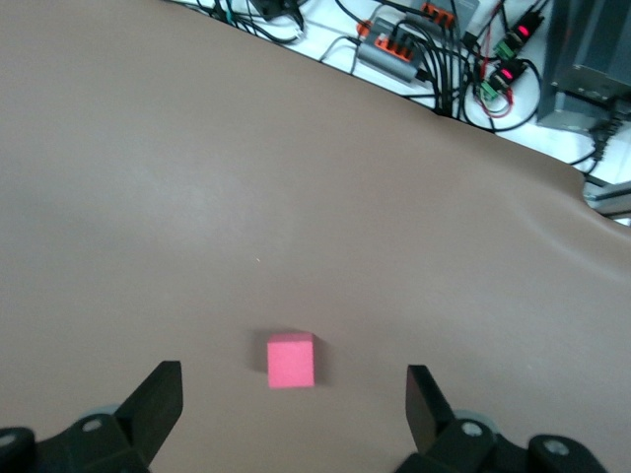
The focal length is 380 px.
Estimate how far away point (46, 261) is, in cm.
56.6
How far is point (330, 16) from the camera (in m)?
0.599
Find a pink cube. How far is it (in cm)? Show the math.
Position in the image: (290, 350)
Endpoints: (268, 360), (313, 359)
Span in pixels = sqrt((313 - 268)^2 + (360 - 359)^2) = 45 px
True span ≈ 5.8 cm
Distance = focal length * true span / span in pixels = 380 * 5.8 / 45 = 49.0 cm
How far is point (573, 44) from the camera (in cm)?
49.8
